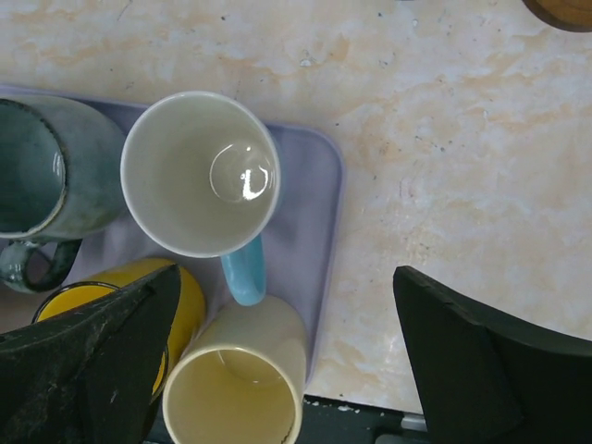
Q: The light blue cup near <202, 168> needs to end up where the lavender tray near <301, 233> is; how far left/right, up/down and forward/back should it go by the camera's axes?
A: Right by 7.2 cm, then down by 4.7 cm, then forward by 2.3 cm
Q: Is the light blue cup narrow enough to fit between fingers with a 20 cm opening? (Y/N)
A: Y
